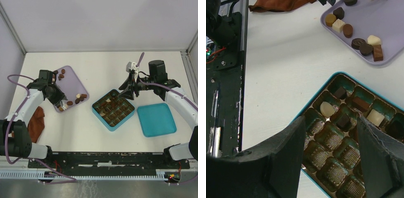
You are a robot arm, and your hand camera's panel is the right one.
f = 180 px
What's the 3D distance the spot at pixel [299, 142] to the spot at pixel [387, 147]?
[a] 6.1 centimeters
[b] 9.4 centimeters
a
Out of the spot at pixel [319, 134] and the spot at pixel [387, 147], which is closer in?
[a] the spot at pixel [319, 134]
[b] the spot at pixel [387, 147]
b
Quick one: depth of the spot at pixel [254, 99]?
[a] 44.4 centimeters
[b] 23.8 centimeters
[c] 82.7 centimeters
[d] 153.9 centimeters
a
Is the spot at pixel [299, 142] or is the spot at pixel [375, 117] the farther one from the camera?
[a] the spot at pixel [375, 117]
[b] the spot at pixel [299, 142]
a
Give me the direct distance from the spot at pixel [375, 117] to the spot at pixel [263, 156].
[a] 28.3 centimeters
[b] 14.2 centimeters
a
